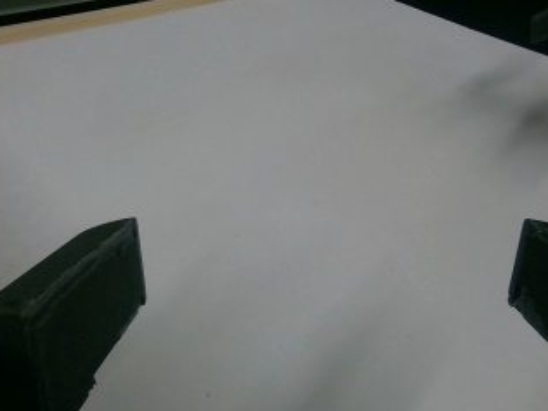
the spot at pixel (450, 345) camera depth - 19.1 cm
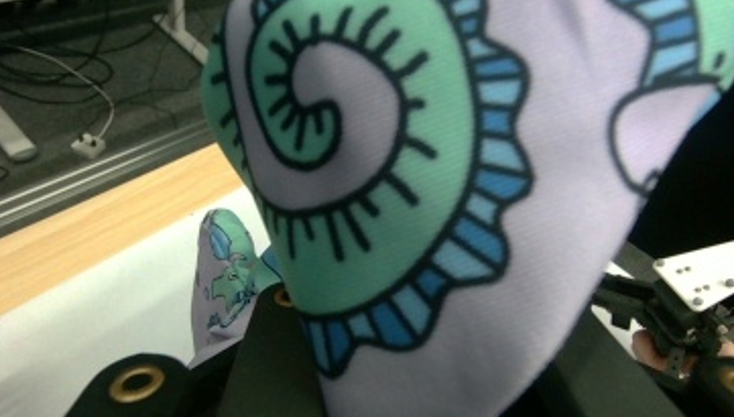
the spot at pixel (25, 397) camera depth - 35.7 cm
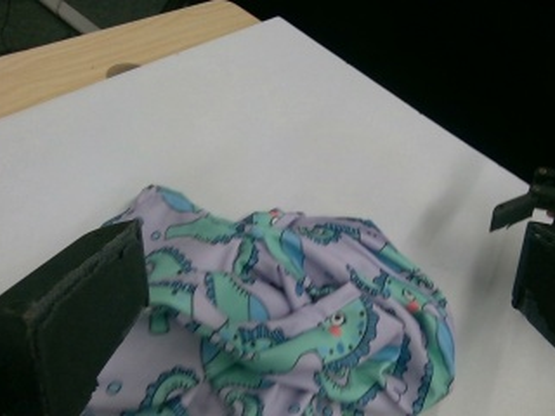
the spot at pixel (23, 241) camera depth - 26.7 cm
